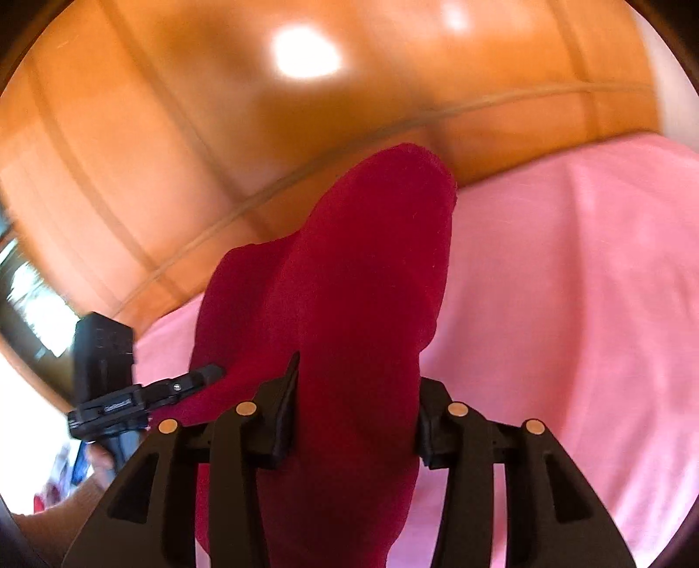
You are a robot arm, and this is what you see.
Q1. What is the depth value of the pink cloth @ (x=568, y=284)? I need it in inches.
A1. Approximately 7.8 inches.

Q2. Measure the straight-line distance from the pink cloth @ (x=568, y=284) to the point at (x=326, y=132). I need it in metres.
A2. roughly 0.415 metres

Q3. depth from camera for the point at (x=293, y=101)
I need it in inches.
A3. Depth: 13.9 inches.

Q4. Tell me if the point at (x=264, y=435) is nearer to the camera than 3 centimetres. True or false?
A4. false

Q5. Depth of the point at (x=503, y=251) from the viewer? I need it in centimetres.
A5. That's 27.1 centimetres.

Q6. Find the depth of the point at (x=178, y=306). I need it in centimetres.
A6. 70.4 centimetres or so.

